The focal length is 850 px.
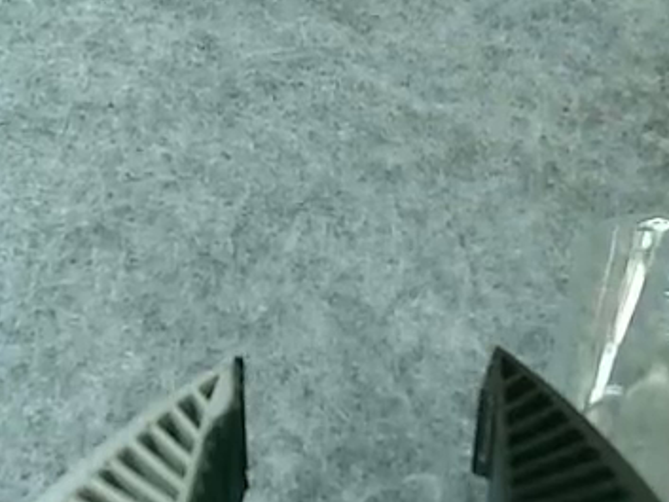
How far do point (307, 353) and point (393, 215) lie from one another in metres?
0.038

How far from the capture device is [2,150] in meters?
0.200

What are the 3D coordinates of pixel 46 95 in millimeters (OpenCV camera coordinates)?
(-68, -37, 206)

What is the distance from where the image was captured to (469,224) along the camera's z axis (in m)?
0.194

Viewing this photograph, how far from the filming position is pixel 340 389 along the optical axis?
179 mm

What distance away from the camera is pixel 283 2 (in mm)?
218

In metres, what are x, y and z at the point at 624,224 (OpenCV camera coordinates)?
(0.065, -0.006, 0.191)

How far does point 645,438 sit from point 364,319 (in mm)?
63

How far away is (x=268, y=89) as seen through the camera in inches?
8.16

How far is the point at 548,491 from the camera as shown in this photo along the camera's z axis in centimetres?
10.3

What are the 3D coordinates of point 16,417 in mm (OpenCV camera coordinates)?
(-66, 34, 176)

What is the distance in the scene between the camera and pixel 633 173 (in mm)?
199

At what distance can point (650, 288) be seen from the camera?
184mm

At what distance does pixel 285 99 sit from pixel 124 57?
41mm

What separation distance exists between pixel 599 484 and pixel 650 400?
84 millimetres

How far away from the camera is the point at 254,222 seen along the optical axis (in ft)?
0.634

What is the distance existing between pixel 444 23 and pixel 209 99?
0.062 meters

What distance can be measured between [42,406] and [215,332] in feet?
0.125
